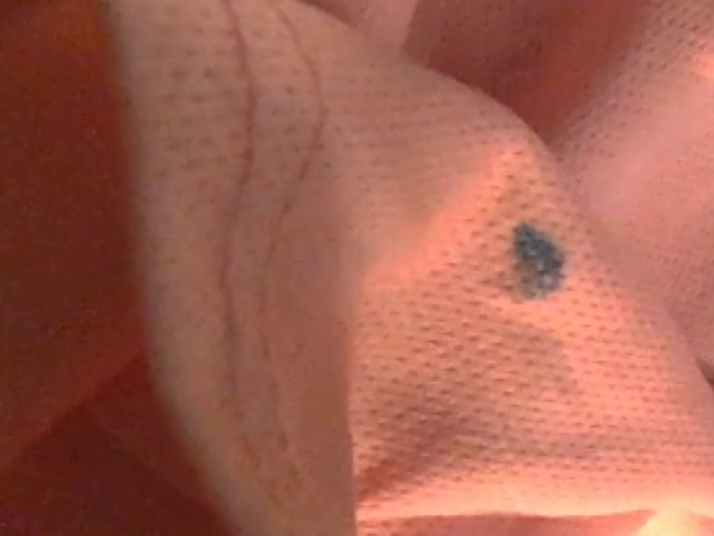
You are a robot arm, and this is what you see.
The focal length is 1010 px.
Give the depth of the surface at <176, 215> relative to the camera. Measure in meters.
around 0.067 meters

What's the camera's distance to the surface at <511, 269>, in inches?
around 3.5 inches

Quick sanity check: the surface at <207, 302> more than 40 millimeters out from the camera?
yes

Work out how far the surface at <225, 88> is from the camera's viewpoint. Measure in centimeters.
around 6.8 centimeters

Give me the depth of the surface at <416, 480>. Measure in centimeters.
around 9.2 centimeters

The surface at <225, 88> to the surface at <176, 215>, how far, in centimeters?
around 0.9 centimeters

